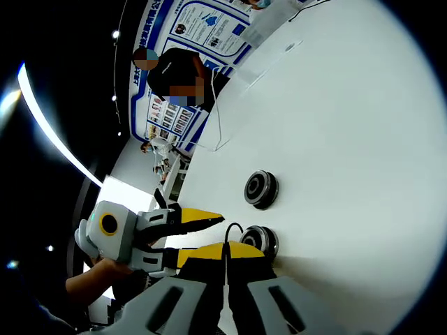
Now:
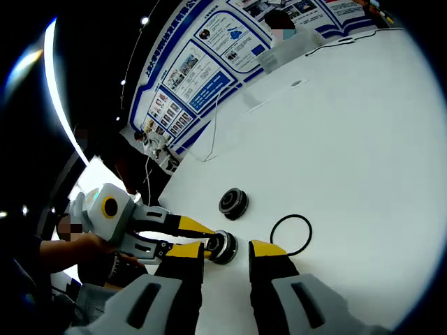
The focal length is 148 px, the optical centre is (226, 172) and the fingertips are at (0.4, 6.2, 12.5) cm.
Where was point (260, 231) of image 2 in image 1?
[299, 218]
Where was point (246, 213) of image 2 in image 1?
[279, 198]
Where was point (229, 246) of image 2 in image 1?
[268, 244]
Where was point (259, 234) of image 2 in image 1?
[302, 222]
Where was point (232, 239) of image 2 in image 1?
[270, 235]
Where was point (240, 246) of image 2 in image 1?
[280, 241]
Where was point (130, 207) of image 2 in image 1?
[133, 218]
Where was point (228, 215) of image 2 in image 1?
[258, 205]
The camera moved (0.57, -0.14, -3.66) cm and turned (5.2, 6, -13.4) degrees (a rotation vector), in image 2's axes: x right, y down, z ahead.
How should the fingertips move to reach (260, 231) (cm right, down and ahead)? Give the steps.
Same point in image 1: (299, 218)
Lens distortion: too large to triangulate
Estimated depth ≈ 15.4 cm
Right of the camera ≈ 3.8 cm
Down from the camera ≈ 6.6 cm
Offset = (right, down, depth) - fingertips = (3.8, 6.6, 15.4) - (0.4, 6.2, 12.5) = (3.4, 0.4, 2.9) cm
Between the fingers? no
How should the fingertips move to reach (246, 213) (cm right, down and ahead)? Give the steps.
Same point in image 1: (279, 198)
Lens distortion: small
Corrected for the turn = (279, 198) rotated by (-5.2, -6, 13.4) degrees = (254, 221)
Shift in x = 254 - 246 = 8 px, too small to triangulate
Estimated depth ≈ 18.9 cm
Right of the camera ≈ 2.6 cm
Down from the camera ≈ 5.4 cm
Offset = (right, down, depth) - fingertips = (2.6, 5.4, 18.9) - (0.4, 6.2, 12.5) = (2.2, -0.8, 6.4) cm
Between the fingers? no
